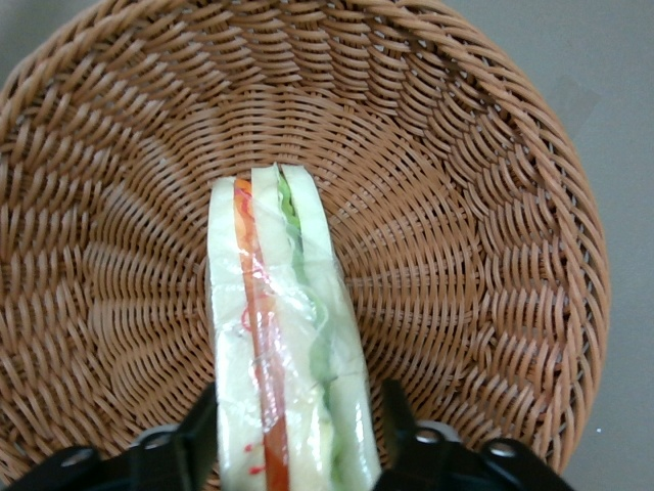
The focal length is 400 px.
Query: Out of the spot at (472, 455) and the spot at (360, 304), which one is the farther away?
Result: the spot at (360, 304)
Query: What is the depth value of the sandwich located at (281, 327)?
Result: 131 mm
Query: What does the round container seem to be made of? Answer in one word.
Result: Wicker
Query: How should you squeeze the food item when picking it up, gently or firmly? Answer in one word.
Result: Gently
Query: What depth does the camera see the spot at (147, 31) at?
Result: 174 mm
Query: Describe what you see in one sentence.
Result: A sandwich in clear wrapping, with red and green fillings between slices of white bread, lies in a round brown woven basket on a grey surface, with black gripper fingers at the bottom of the view.
